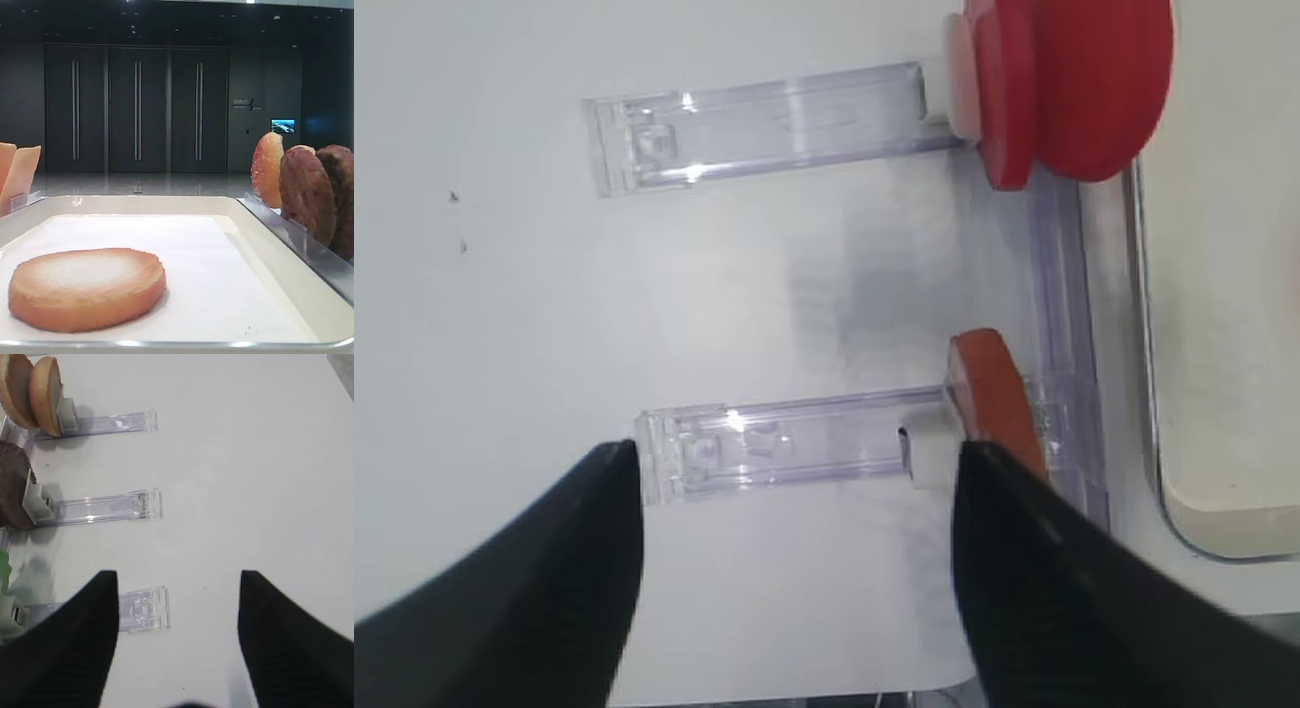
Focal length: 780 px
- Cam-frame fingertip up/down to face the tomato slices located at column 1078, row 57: up
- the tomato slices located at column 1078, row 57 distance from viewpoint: 9 in
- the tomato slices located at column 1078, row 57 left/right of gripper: right
